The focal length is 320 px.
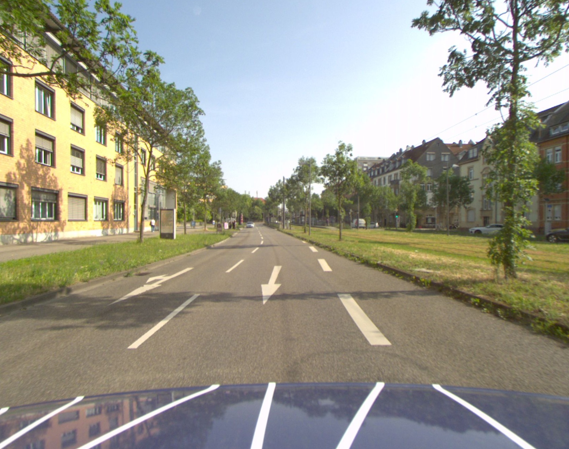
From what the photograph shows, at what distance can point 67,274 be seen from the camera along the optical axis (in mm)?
8902

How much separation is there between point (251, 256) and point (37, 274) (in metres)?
8.62

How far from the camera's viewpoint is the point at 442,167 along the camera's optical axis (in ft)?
246

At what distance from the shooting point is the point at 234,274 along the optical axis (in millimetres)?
10144

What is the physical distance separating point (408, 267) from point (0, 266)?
12.6 m

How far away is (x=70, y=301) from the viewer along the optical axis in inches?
273

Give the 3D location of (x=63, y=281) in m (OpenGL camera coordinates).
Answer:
(-5.18, -1.33, -7.27)

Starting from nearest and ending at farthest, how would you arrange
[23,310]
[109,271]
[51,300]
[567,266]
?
[23,310], [51,300], [109,271], [567,266]

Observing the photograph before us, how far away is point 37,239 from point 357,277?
19615 mm

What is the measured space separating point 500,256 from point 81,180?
86.8ft

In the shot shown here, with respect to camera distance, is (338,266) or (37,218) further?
(37,218)

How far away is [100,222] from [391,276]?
25.9m

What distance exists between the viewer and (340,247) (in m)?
16.7

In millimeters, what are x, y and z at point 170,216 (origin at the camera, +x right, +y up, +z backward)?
(-8809, 605, -24238)

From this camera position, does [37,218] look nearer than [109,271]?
No

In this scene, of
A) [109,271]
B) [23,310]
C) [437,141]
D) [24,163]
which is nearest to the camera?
[23,310]

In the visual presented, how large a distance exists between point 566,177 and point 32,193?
45.3m

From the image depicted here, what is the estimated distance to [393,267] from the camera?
9683mm

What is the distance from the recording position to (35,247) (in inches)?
657

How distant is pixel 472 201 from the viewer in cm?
5592

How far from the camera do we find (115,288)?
27.0 feet

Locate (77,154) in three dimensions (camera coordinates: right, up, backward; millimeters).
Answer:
(-16156, 5451, -24289)

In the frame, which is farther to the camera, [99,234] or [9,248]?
[99,234]
